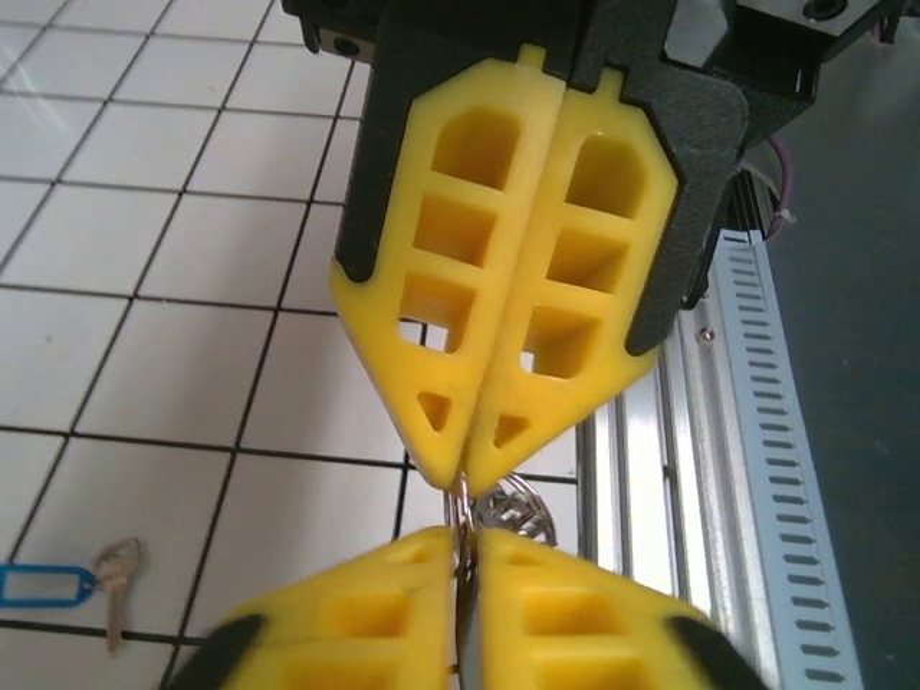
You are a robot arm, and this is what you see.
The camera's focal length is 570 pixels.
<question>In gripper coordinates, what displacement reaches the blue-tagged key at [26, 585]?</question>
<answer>left 8.8 inches / down 6.5 inches / forward 5.3 inches</answer>
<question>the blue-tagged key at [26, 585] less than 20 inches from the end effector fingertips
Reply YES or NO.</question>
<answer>YES</answer>
